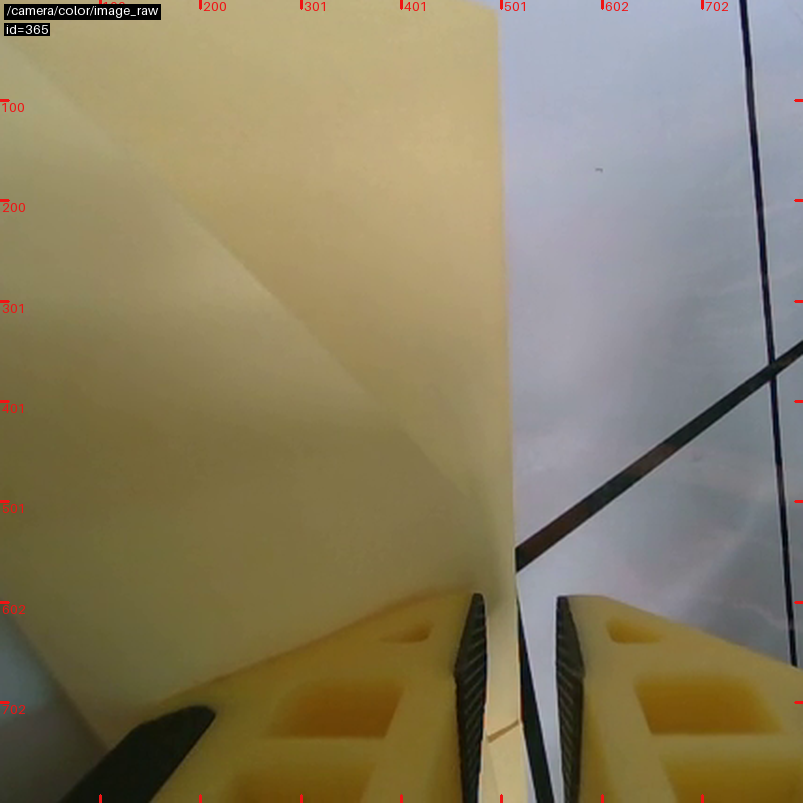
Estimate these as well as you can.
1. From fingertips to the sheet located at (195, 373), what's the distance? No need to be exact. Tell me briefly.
The gap is 51 mm.
